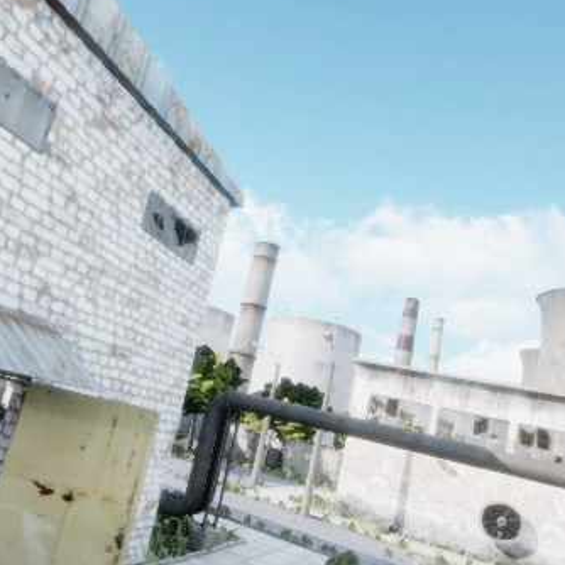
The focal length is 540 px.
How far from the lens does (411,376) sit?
3613 cm

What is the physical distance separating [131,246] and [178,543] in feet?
31.5

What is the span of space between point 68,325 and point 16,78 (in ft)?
16.1

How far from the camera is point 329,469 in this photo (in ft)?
179

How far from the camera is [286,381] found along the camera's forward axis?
6327cm

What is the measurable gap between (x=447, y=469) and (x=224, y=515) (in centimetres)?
1562

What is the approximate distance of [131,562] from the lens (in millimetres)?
14041

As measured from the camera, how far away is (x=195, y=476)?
18.0 m

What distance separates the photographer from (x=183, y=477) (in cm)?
3205

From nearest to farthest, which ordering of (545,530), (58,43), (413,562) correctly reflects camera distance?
(58,43), (413,562), (545,530)

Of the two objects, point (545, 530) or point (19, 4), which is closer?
point (19, 4)

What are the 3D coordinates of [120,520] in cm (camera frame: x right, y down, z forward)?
(-320, 467, 1009)

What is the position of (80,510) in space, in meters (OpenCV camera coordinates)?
(-3.93, 4.41, 9.82)

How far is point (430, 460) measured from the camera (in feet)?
113

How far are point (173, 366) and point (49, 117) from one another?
7761 mm

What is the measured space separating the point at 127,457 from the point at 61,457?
1288mm

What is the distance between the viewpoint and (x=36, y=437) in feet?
31.9

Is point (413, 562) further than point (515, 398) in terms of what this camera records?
No

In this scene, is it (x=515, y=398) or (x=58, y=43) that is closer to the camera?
(x=58, y=43)

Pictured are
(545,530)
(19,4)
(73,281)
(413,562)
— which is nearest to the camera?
(19,4)

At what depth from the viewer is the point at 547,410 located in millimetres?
33540

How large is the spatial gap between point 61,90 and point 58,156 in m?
1.26

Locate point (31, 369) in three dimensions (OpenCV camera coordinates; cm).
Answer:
(-404, 140, 805)
